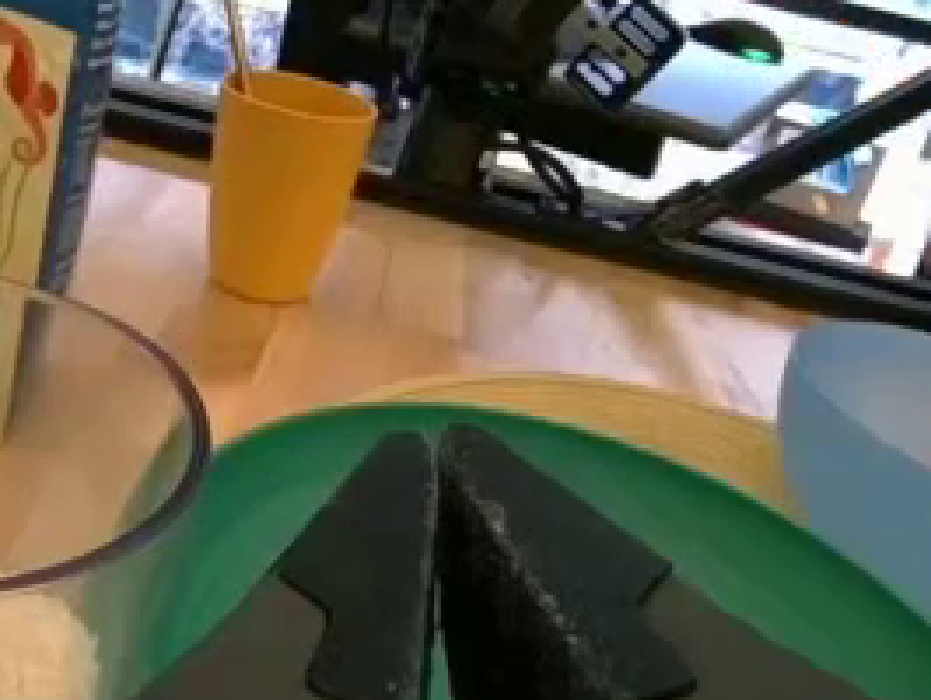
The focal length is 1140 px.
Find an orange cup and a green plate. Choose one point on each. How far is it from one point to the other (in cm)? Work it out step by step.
Orange cup: pixel (288, 127), depth: about 53.5 cm
Green plate: pixel (754, 561), depth: about 40.5 cm
Difference in the image plane: about 24.2 cm
Depth difference = 53.5 - 40.5 = 13.0 cm
Straight-line distance = sqrt(difference in the image plane^2 + depth difference^2) = sqrt(24.2^2 + 13.0^2) = 27.5 cm
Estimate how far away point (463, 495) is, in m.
0.09
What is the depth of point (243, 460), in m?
0.35
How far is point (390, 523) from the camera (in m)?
0.08
